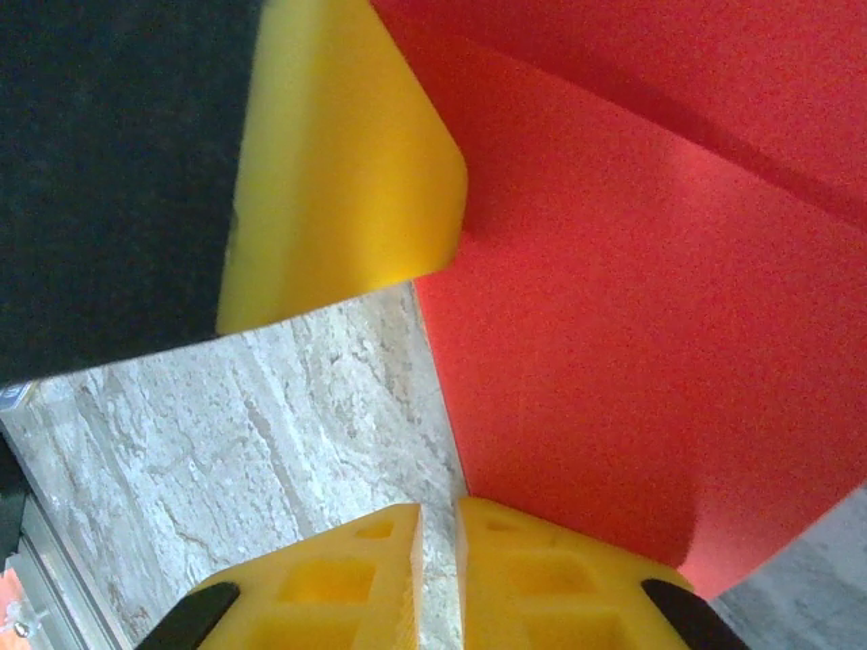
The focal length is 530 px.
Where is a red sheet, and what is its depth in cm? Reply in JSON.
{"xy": [645, 317], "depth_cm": 6.9}
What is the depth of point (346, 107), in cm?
4.9
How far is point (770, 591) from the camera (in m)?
0.07
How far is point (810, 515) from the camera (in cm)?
6.4
